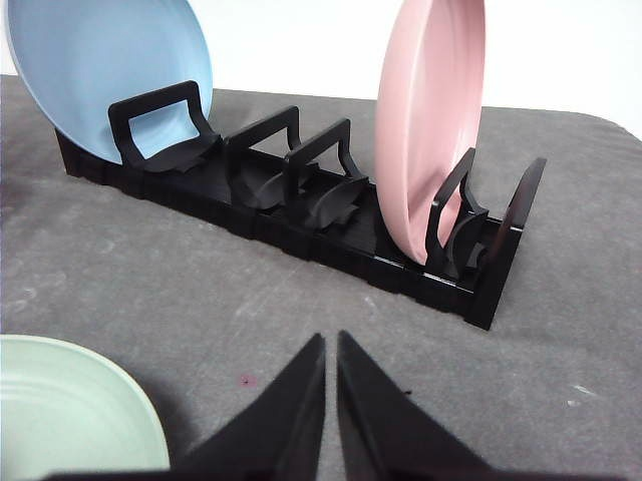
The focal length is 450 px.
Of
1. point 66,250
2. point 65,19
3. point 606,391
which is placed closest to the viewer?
point 606,391

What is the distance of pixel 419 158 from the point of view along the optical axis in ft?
1.15

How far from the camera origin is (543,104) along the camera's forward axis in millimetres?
678

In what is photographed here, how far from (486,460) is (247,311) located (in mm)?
162

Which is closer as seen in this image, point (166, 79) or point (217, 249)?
point (217, 249)

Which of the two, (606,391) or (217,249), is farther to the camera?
(217,249)

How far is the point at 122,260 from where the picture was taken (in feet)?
1.09

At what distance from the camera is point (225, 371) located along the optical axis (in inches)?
10.08

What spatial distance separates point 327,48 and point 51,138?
0.38 metres

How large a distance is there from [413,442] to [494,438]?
18.8cm

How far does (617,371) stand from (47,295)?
361 millimetres

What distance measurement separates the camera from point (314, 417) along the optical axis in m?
0.09

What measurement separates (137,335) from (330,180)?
22.1 cm

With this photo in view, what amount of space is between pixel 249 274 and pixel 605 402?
0.773 feet

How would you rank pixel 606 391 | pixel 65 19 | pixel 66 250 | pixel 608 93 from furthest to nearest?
pixel 608 93 > pixel 65 19 > pixel 66 250 > pixel 606 391

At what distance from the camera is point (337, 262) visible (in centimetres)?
33.5

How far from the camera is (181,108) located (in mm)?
453

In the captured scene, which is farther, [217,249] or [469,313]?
[217,249]

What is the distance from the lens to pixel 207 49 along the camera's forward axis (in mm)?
475

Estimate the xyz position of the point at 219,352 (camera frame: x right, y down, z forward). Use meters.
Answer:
(-0.065, 0.066, 0.267)

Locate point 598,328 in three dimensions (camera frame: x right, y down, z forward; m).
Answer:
(0.181, 0.060, 0.307)

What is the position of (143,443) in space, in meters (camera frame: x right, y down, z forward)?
(-0.082, 0.090, 0.202)

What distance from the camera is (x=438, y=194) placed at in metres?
0.28
